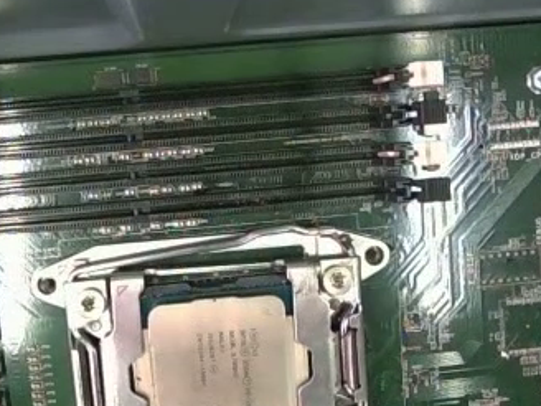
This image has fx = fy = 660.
Depth to the cpu at (x=225, y=365), please.
A) 19 cm
B) 11 cm
C) 52 cm
D) 31 cm
Answer: A
How far away from the viewer does the motherboard at (x=513, y=287) sit?
A) 10 cm
B) 14 cm
C) 29 cm
D) 20 cm
Answer: D
How far away from the viewer does pixel (x=401, y=241) sit?
A) 36 cm
B) 20 cm
Answer: B
Report the depth value at pixel (x=136, y=63).
A) 36 cm
B) 18 cm
C) 5 cm
D) 9 cm
Answer: B
